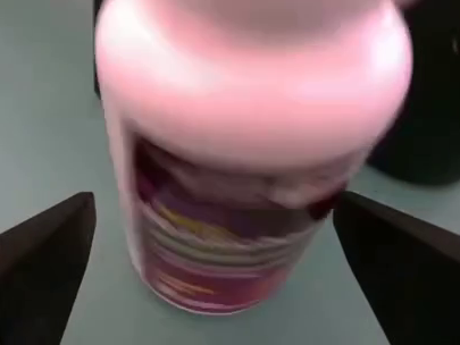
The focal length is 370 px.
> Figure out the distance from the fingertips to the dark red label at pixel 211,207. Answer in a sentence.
Distance from the claw tips to the dark red label at pixel 211,207 is estimated at 0.036 meters.
